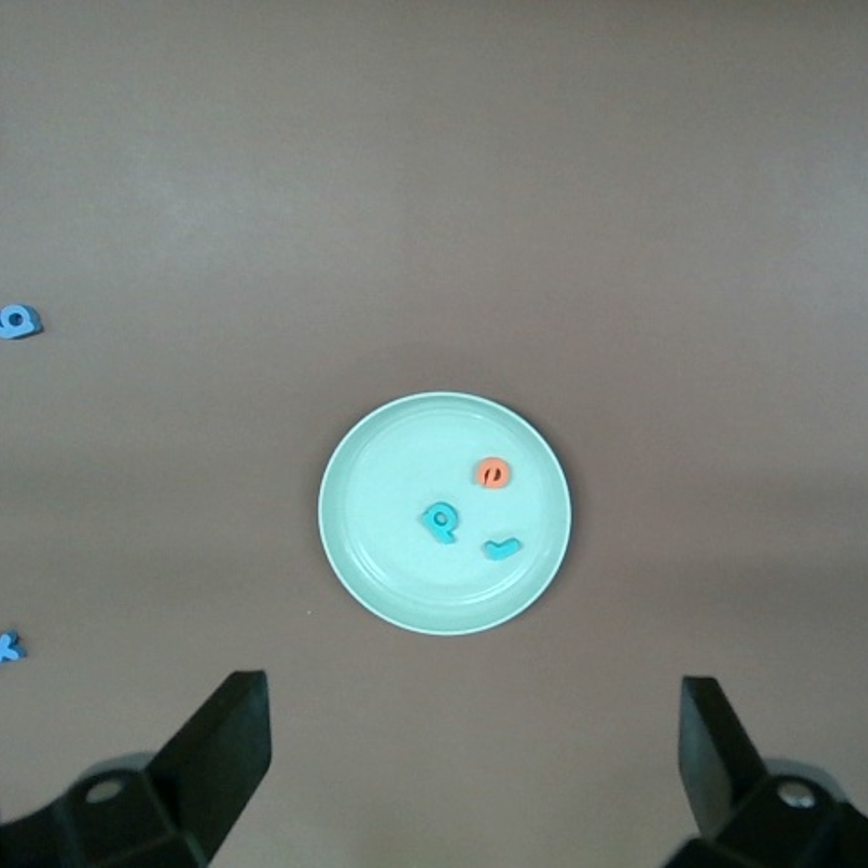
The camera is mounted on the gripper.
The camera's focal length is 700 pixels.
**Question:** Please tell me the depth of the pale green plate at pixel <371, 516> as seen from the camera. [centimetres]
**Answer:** about 57.1 cm

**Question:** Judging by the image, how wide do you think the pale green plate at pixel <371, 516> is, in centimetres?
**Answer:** about 20.0 cm

